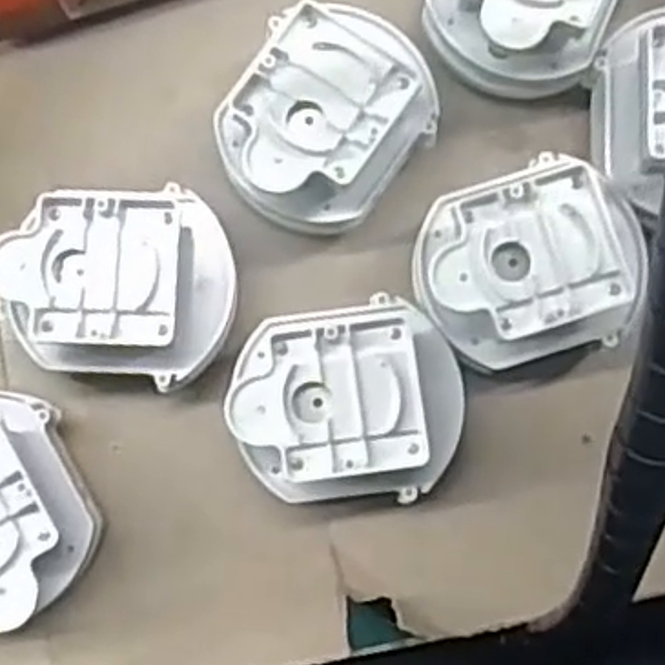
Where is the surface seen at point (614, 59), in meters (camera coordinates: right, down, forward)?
(0.090, -0.087, 0.356)

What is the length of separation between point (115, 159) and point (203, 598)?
0.488ft

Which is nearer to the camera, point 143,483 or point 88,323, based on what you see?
point 88,323

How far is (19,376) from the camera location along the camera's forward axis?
0.36 m

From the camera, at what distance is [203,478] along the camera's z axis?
14.38 inches

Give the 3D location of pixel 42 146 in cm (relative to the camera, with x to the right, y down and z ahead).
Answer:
(-9.8, -6.3, 37.2)

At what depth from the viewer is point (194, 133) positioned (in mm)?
373

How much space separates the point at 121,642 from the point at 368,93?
0.629 ft

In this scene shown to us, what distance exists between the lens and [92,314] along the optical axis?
12.68 inches

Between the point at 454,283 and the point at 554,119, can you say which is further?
the point at 554,119

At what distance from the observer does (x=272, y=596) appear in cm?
36.1

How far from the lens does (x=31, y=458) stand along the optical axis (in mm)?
333

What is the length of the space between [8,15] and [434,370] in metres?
0.18

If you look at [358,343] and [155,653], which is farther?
[155,653]

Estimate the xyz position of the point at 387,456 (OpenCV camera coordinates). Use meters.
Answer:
(0.016, 0.036, 0.320)

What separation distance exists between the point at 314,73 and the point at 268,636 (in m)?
0.18

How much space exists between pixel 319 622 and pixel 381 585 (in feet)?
0.08

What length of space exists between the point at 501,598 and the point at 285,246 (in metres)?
0.13

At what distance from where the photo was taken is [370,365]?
32.0 cm

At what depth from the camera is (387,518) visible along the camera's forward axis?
14.38 inches

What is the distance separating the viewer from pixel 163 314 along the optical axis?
1.061 feet
